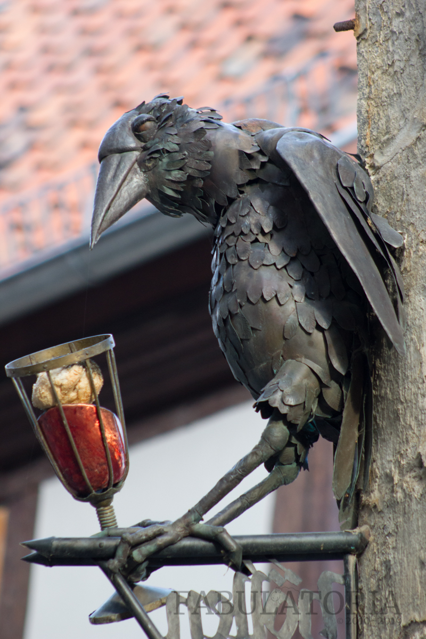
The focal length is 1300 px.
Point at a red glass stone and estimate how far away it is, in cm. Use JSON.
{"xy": [84, 445], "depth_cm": 173.6}
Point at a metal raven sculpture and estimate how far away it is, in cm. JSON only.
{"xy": [268, 286], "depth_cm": 178.2}
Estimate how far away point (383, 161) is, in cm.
190.5
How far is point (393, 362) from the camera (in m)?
1.809
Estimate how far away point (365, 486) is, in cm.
178.4
